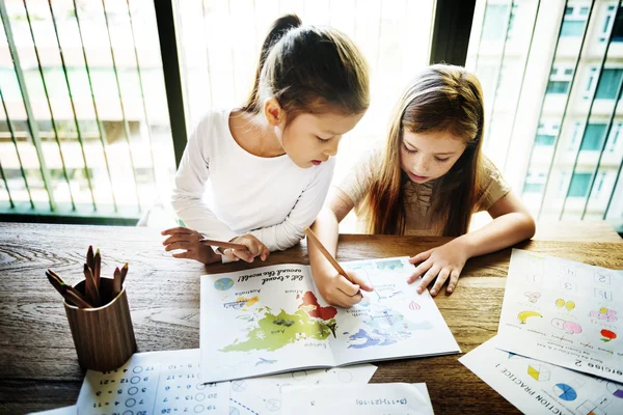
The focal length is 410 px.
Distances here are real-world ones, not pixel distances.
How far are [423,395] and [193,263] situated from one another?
540mm

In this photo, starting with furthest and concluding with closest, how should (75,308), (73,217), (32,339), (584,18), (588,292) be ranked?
(73,217) > (584,18) > (588,292) > (32,339) > (75,308)

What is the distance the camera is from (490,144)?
200cm

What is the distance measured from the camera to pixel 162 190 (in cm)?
213

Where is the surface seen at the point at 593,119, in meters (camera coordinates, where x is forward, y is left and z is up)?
(1.93, -1.34, 0.42)

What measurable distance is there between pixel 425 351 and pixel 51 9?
2.00 m

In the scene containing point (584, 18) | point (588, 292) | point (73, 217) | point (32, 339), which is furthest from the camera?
point (73, 217)

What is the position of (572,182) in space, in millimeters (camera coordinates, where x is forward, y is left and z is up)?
(2078, -1336, 130)

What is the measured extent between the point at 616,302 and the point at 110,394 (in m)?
0.95

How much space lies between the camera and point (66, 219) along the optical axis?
6.77 ft

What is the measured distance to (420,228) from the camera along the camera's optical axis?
4.44 ft

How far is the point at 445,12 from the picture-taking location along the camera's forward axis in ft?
4.62

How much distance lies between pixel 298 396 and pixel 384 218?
757mm

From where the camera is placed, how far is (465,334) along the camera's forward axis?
2.42 ft

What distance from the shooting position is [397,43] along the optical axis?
175cm

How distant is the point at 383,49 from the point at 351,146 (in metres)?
0.46

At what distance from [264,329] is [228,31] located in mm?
1429

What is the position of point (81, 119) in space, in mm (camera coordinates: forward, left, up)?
(1968, 1114, 425)

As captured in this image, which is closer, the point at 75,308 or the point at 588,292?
the point at 75,308

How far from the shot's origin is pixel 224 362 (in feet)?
2.17

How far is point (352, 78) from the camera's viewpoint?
815mm

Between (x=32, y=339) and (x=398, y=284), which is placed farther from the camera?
(x=398, y=284)

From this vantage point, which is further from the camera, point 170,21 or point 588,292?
point 170,21
